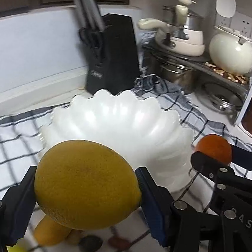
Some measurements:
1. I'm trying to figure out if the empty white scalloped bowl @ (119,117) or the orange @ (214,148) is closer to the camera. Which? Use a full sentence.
Of the empty white scalloped bowl @ (119,117) and the orange @ (214,148), nearest the camera position is the orange.
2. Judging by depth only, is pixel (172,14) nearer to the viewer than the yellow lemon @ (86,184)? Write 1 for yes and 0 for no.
0
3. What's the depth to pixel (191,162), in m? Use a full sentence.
The camera sees pixel (191,162) at a depth of 0.177 metres.
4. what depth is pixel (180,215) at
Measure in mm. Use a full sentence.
Pixel (180,215) has a depth from the camera of 73 millimetres.
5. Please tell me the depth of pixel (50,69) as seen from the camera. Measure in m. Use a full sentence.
Pixel (50,69) has a depth from the camera of 0.460 metres.
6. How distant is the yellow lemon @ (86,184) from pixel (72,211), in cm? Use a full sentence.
The yellow lemon @ (86,184) lies at a distance from pixel (72,211) of about 1.6 centimetres.
